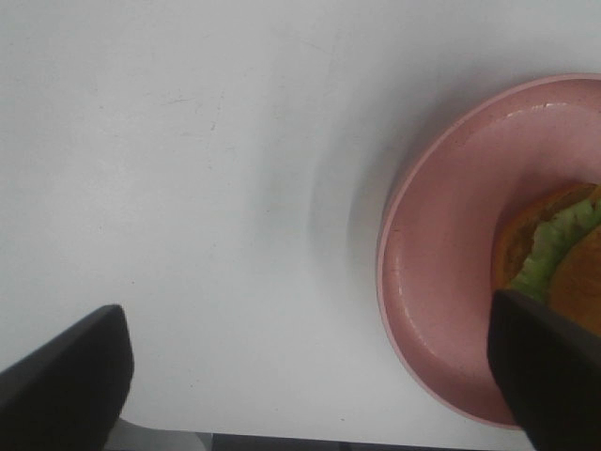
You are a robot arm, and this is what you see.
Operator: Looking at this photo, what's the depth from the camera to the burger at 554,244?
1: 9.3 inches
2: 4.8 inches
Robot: 1
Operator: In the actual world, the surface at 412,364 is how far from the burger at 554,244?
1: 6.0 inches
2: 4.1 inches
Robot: 2
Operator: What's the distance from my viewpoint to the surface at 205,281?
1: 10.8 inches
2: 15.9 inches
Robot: 1
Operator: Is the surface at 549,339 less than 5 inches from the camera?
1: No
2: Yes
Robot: 2
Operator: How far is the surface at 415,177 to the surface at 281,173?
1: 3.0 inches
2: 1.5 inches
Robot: 1
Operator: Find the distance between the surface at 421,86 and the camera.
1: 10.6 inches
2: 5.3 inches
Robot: 1
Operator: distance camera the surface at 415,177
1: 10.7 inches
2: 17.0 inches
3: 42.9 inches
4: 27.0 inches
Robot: 1
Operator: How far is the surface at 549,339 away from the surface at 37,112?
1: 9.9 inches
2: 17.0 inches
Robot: 1
